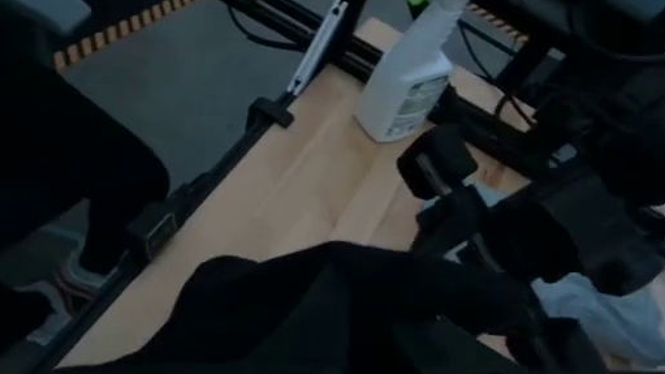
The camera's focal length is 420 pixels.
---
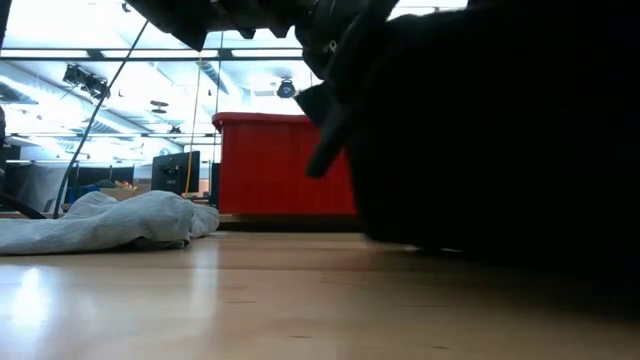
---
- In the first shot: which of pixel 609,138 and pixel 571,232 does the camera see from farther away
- Pixel 609,138
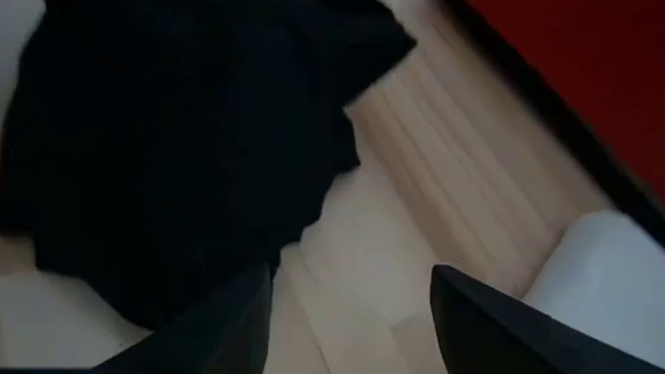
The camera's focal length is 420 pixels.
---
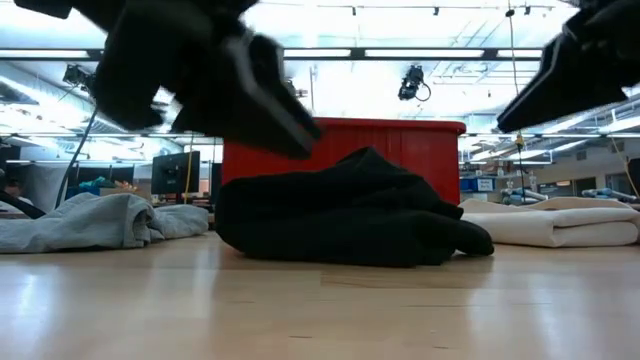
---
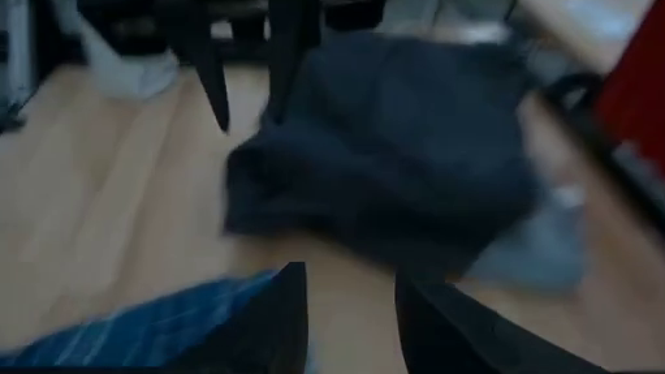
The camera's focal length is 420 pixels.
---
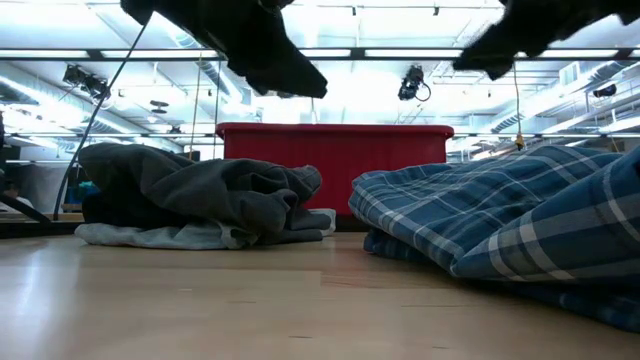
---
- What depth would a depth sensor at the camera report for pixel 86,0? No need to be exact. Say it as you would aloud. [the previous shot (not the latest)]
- Two hundred forty-four millimetres
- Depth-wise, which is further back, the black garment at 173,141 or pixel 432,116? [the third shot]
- Pixel 432,116
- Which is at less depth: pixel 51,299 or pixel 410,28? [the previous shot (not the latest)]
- Pixel 51,299
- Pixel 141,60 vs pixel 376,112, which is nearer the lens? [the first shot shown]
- Pixel 376,112
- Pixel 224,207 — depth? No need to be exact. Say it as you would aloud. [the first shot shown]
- Four hundred ninety-seven millimetres
